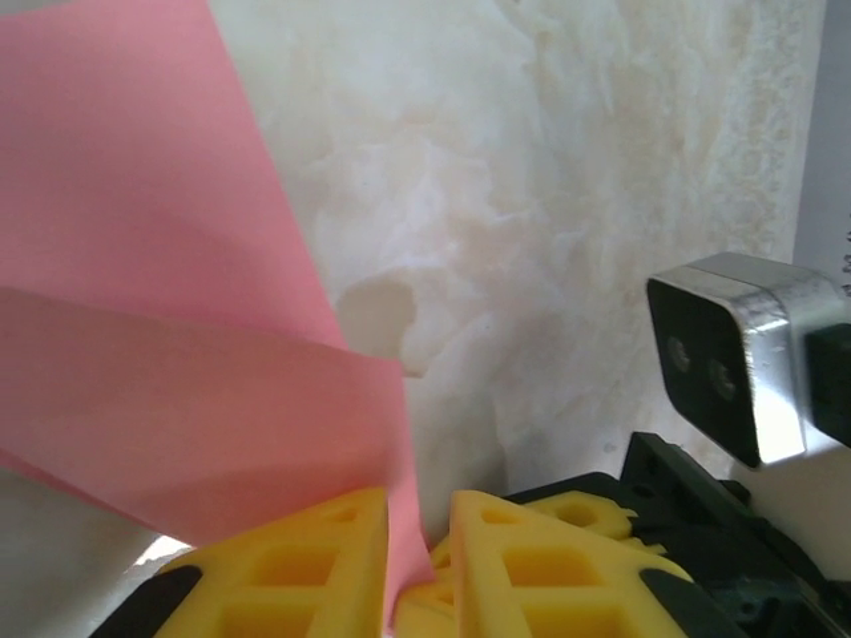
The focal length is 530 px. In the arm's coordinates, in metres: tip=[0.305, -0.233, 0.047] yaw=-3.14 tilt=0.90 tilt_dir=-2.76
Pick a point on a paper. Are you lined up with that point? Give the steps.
Paper: pixel (142, 200)
Going straight down, the gripper lands at: (310, 464)
Gap right in the image ≈ -0.032 m
Gap up in the image ≈ 0.055 m
Image right, in the arm's axes = (cos(yaw), sin(yaw)) = (cos(-3.14), sin(-3.14)) = (-1.000, -0.002)
Image up, in the arm's axes = (-sin(yaw), cos(yaw)) = (0.002, -1.000)
Move = gap right · image right + gap up · image up = -0.032 · (-1.000, -0.002) + 0.055 · (0.002, -1.000) = (0.032, -0.055) m
New position = tip + move = (0.305, -0.233) + (0.032, -0.055) = (0.337, -0.288) m
Distance to move = √(0.032² + (-0.055)²) = 0.064 m
Lined up (within 0.02 m)? 0.064 ≥ 0.02, so no
